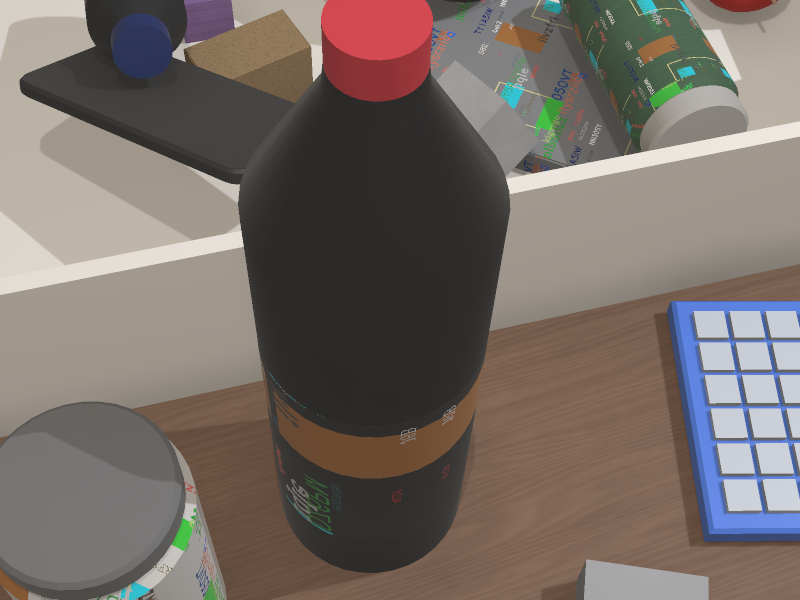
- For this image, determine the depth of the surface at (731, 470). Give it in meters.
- About 0.570 m.
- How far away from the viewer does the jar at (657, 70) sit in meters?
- About 0.620 m.
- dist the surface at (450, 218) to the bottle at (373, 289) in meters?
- About 0.031 m.
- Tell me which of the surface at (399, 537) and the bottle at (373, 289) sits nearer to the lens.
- The bottle at (373, 289).
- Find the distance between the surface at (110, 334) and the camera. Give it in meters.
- About 0.537 m.
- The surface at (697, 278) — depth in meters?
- About 0.640 m.
